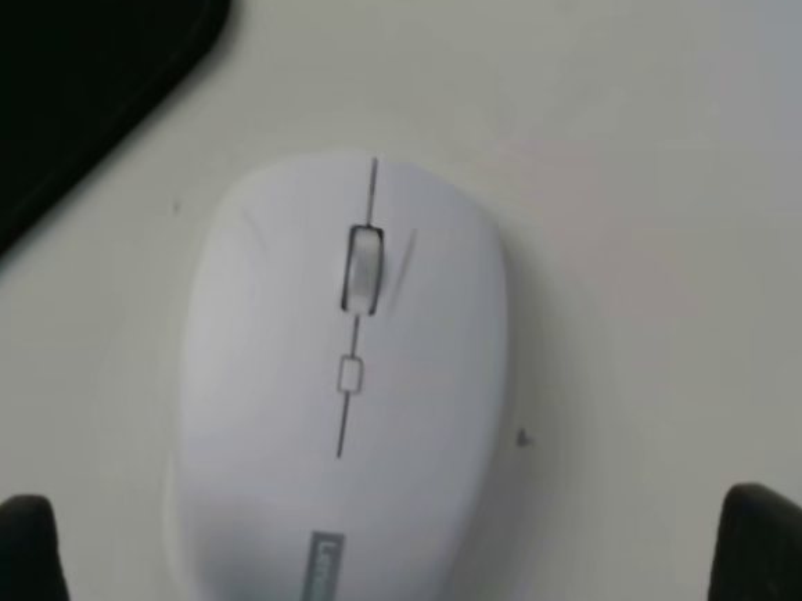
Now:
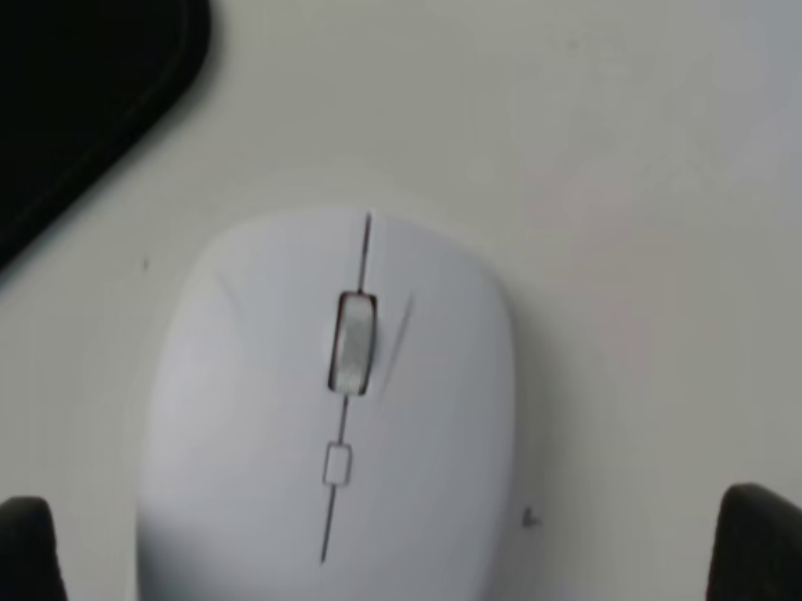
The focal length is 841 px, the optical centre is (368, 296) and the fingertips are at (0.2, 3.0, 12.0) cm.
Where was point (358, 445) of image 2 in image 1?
[368, 359]
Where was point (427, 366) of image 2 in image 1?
[430, 291]
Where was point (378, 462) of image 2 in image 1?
[386, 375]
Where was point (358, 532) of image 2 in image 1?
[368, 437]
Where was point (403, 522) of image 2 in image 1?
[409, 429]
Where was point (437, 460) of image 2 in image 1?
[439, 375]
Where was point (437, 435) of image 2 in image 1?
[439, 352]
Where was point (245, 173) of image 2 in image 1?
[264, 125]
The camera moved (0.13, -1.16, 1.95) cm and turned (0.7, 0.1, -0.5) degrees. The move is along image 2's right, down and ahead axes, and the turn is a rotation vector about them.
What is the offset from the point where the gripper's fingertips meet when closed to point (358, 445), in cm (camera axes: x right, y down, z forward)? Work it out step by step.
Match in image 1: (368, 359)
Lens distortion: small
Corrected for the turn = (368, 359) rotated by (-0.7, -0.1, 0.5) degrees = (366, 369)
Parallax in y = 369 - 445 = -76 px
Pixels from centre = 369 - 296 = 73 px
Depth = (focal length * move down - pixels from centre * move ahead) / parallax = (841 * (-1.16) - 73 * 1.95) / (-76) = (-975.56 - 142.35) / (-76) = -1117.91 / (-76) = 14.7 cm
Right of the camera = (x - centre x) * depth / focal length = (358 - 368) * 14.7 / 841 = -0.2 cm
Down from the camera = (y - centre y) * depth / focal length = (445 - 296) * 14.7 / 841 = 2.6 cm
Offset = (right, down, depth) - fingertips = (-0.2, 2.6, 14.7) - (0.2, 3.0, 12.0) = (-0.4, -0.4, 2.7) cm
Would the fingertips close on that exact spot? no
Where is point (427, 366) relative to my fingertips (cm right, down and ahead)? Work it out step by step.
Match in image 1: (430, 291)
Lens distortion: small
Corrected for the turn = (430, 291) rotated by (-0.7, -0.1, 0.5) degrees = (429, 302)
Parallax in y = 302 - 366 = -64 px
Pixels from centre = 302 - 296 = 6 px
Depth = (focal length * move down - pixels from centre * move ahead) / parallax = (841 * (-1.16) - 6 * 1.95) / (-64) = (-975.56 - 11.7) / (-64) = -987.26 / (-64) = 15.4 cm
Right of the camera = (x - centre x) * depth / focal length = (427 - 368) * 15.4 / 841 = 1.1 cm
Down from the camera = (y - centre y) * depth / focal length = (366 - 296) * 15.4 / 841 = 1.3 cm
Offset = (right, down, depth) - fingertips = (1.1, 1.3, 15.4) - (0.2, 3.0, 12.0) = (0.9, -1.7, 3.4) cm
Would the fingertips close on that exact spot? no
